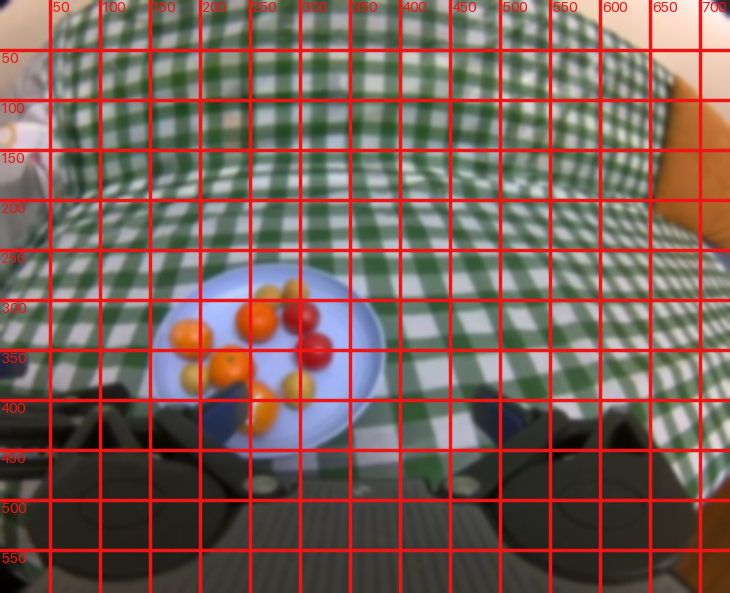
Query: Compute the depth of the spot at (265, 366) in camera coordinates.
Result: 276 mm
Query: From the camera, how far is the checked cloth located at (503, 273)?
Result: 388 mm
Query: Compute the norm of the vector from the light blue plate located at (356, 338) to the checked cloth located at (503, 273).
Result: 208 mm
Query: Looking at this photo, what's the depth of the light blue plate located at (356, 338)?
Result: 299 mm
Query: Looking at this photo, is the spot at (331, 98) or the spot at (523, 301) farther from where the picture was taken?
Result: The spot at (331, 98)
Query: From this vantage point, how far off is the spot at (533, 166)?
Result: 591 mm
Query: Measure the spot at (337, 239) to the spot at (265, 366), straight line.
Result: 191 mm
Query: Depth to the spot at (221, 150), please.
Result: 516 mm
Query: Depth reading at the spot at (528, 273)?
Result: 393 mm
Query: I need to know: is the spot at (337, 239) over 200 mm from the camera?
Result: Yes
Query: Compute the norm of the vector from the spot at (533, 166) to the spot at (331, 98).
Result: 416 mm
